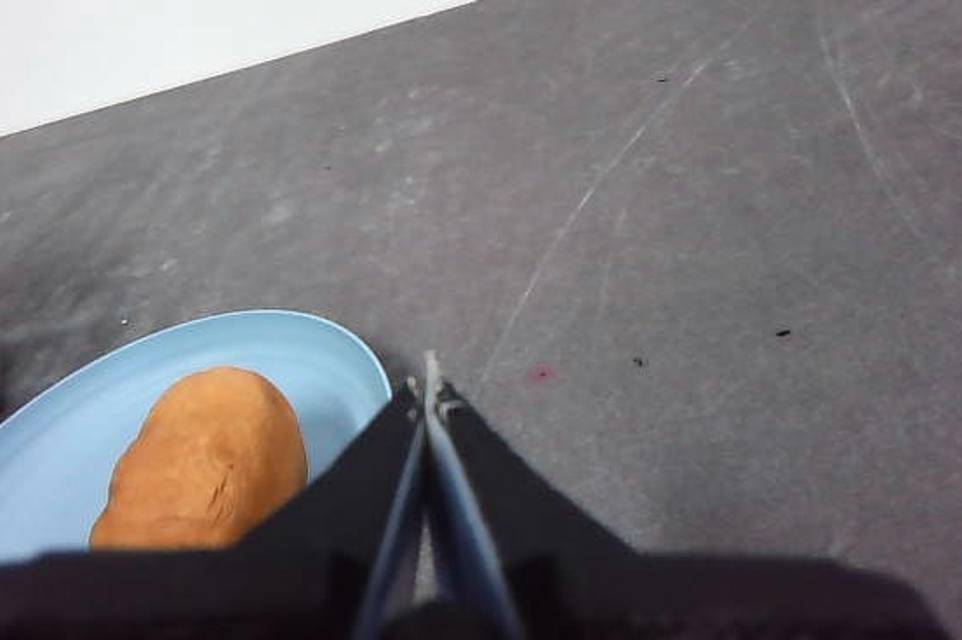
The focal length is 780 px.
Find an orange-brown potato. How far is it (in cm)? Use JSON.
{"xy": [214, 460], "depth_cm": 24.3}
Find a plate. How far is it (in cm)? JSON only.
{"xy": [21, 498], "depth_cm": 32.9}
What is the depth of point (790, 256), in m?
0.324
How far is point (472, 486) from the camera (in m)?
0.092
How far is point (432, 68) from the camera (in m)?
0.632
